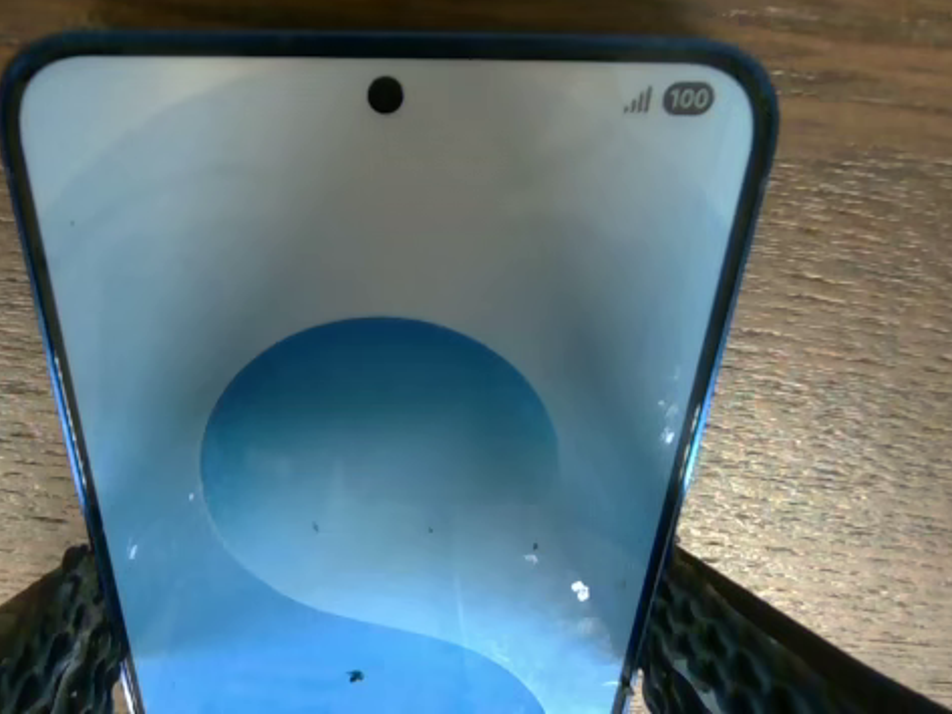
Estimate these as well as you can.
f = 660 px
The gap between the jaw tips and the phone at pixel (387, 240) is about 5.4 cm.
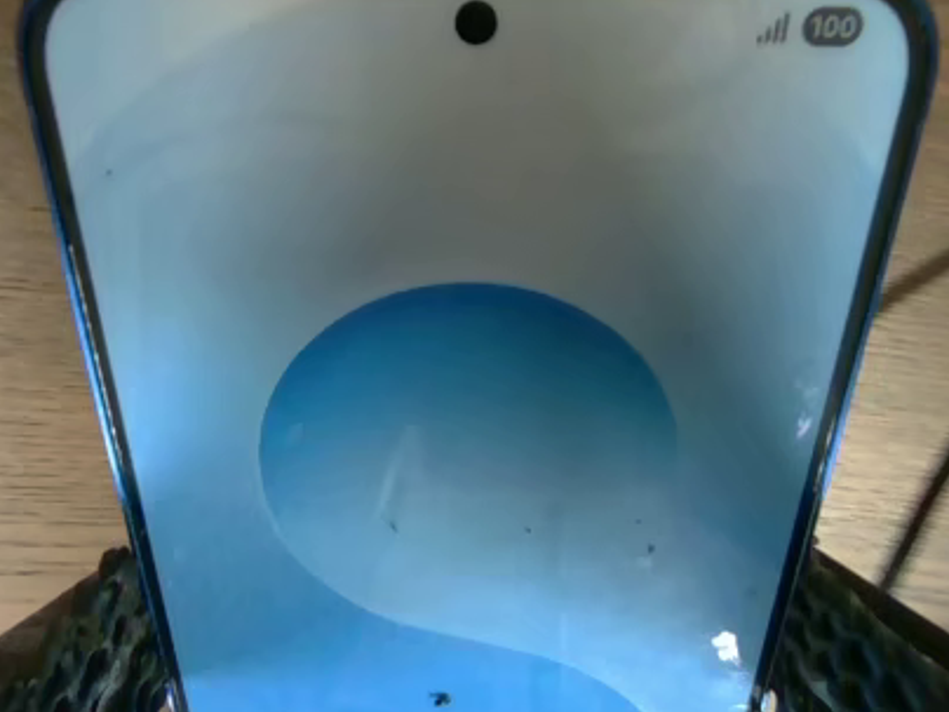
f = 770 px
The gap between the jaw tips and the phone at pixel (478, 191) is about 5.4 cm.
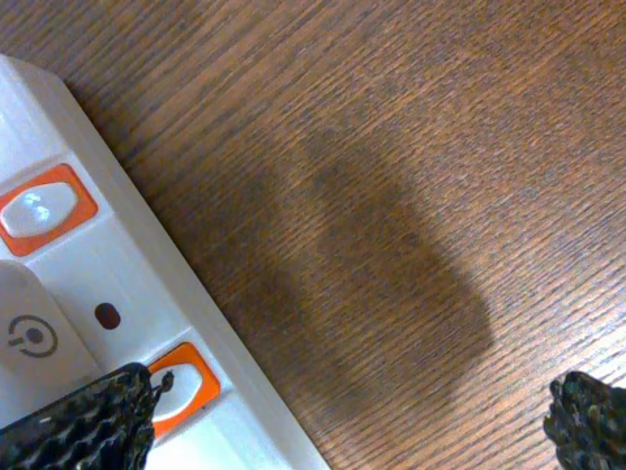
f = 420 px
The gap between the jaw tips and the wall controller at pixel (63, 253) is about 7.8 cm.
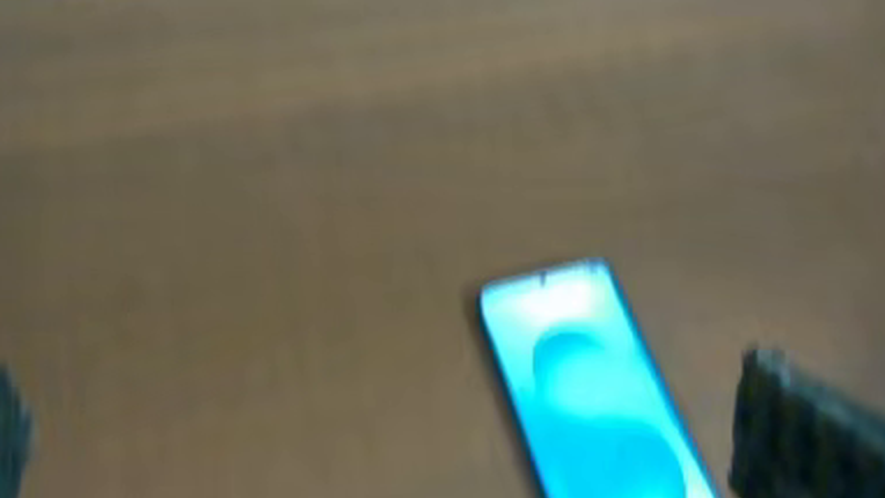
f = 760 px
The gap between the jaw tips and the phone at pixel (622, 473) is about 29.2 cm.
